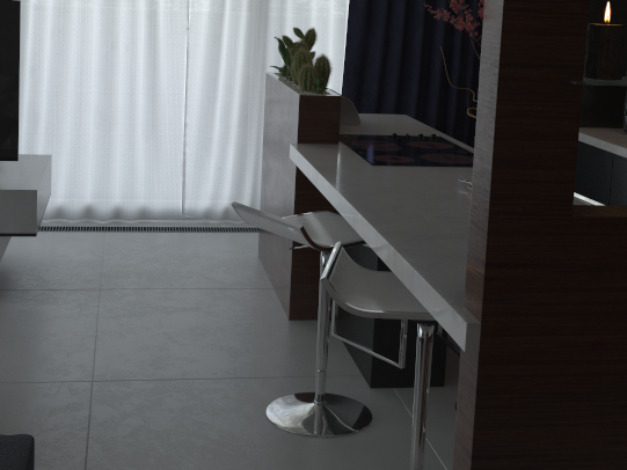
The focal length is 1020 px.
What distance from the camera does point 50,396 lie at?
11.6ft

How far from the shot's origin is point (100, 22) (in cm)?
568

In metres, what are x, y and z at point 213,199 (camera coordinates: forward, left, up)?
(6.03, 0.59, 0.21)

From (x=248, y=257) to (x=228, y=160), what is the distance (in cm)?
87

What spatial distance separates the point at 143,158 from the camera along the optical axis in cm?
592

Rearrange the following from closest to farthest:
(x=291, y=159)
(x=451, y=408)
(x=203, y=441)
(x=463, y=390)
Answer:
(x=463, y=390), (x=203, y=441), (x=451, y=408), (x=291, y=159)

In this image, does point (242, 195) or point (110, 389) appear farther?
point (242, 195)

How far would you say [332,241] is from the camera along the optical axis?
10.5 ft

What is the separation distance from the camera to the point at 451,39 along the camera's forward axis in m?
6.03

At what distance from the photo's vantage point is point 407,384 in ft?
12.3

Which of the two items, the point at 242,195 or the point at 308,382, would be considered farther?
the point at 242,195

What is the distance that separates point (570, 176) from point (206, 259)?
3399 millimetres

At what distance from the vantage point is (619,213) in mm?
2117

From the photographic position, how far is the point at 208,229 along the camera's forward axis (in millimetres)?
5871

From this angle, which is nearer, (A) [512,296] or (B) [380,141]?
(A) [512,296]

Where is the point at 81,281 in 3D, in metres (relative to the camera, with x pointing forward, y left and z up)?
(4.80, 1.07, -0.21)

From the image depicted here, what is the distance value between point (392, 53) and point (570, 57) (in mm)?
4033

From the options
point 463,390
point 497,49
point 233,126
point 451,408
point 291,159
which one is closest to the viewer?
point 497,49

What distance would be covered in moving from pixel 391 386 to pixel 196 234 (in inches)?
90.0

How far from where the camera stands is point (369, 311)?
253 cm

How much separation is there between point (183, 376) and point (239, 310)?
0.78m

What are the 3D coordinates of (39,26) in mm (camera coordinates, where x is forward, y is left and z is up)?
(5595, 1524, 1160)

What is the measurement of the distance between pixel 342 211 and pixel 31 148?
10.1 feet
